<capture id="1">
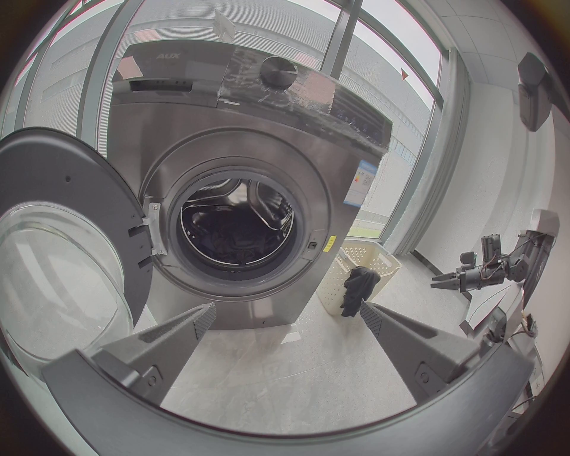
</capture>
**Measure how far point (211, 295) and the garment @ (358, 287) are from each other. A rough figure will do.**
Roughly 546 mm.

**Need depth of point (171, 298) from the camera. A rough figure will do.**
It's about 372 mm away.

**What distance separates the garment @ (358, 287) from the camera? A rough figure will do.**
572 mm or so.

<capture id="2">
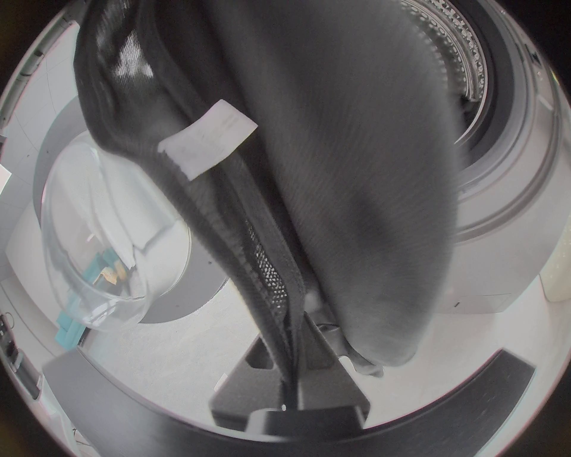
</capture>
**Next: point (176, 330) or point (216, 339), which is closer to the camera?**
Should be point (216, 339).

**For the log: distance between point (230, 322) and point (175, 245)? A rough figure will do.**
Somewhere around 434 mm.

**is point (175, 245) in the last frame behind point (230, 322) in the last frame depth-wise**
No.

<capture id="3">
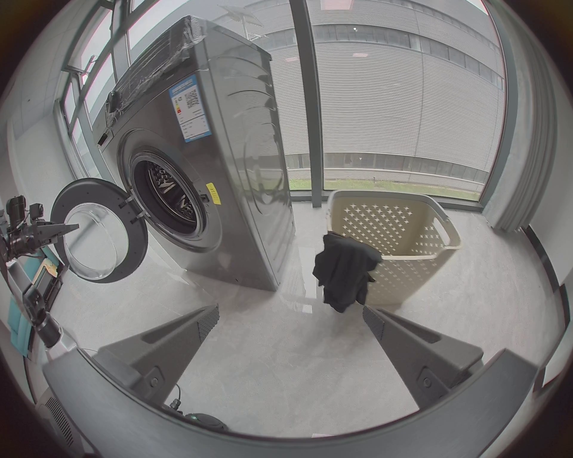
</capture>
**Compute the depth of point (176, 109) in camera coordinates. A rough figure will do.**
That's 196 mm.

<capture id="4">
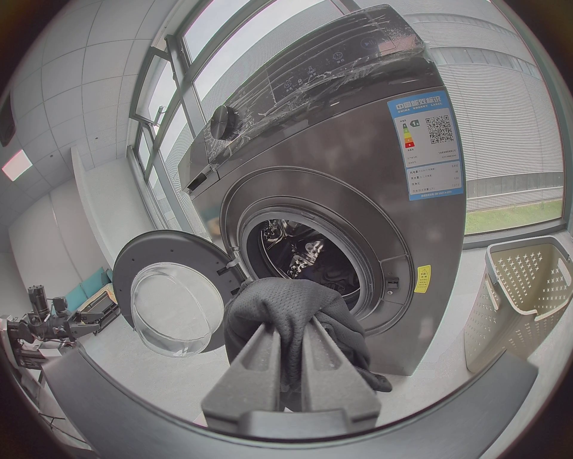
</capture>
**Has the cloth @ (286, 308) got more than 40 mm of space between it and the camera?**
Yes.

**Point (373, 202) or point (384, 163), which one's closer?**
It looks like point (384, 163) is nearer.

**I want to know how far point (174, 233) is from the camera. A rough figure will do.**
357 mm.

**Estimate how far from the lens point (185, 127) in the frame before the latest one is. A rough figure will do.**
220 mm from the camera.

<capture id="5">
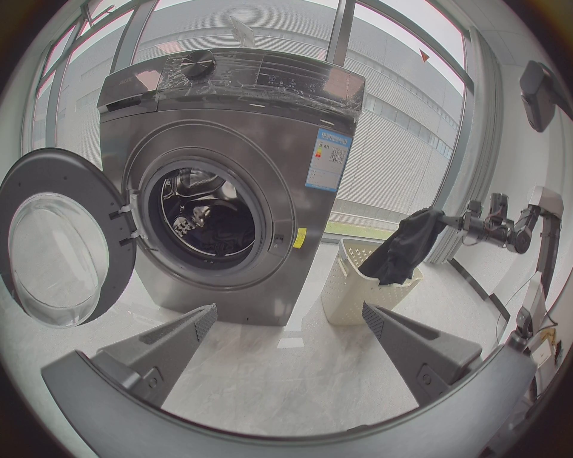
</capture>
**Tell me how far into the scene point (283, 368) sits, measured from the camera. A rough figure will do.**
451 mm or so.

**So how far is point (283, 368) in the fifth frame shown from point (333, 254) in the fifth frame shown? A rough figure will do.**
Close to 838 mm.

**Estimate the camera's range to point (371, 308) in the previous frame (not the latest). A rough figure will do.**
It's roughly 257 mm from the lens.

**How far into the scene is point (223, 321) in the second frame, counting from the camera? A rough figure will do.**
Somewhere near 499 mm.

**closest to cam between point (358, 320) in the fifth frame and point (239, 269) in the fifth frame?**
The nearer one is point (239, 269) in the fifth frame.

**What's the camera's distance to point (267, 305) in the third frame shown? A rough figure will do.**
Somewhere near 588 mm.

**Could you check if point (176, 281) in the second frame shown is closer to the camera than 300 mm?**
Yes.

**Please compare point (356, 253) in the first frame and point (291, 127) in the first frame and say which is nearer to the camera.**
Looks like point (291, 127) in the first frame.

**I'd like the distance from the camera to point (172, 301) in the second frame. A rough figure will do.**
About 223 mm.

